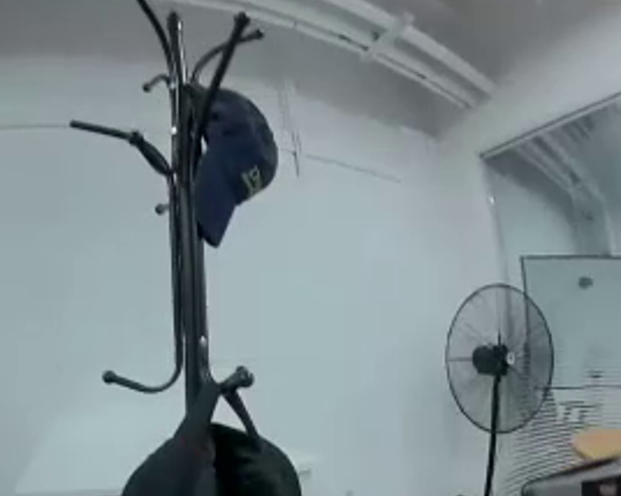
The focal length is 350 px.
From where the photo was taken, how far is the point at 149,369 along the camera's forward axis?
3.948ft

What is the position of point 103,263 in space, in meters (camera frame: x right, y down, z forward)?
(-0.784, 0.019, 1.229)

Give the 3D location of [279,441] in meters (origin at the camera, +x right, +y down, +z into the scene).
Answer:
(-0.086, 0.846, 1.448)

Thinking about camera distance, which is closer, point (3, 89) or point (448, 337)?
point (3, 89)

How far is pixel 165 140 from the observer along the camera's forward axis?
157.9 cm

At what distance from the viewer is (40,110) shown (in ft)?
4.216

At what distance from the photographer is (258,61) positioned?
2091 millimetres

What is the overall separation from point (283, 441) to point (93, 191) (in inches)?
54.66

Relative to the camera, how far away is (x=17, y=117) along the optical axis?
1.213 metres

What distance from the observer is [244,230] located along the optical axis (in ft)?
5.429

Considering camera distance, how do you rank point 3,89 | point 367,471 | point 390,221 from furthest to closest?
point 390,221 → point 367,471 → point 3,89

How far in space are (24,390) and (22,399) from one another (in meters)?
0.038

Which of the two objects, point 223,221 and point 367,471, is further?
point 367,471

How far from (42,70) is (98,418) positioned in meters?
1.635

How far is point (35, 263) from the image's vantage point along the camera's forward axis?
106.8 cm

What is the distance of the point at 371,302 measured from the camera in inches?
77.96

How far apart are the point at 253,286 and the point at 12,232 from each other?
1050 millimetres

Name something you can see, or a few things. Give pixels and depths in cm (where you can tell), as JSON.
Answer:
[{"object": "backpack", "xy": [207, 494]}, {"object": "rack", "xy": [179, 198], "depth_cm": 51.8}]
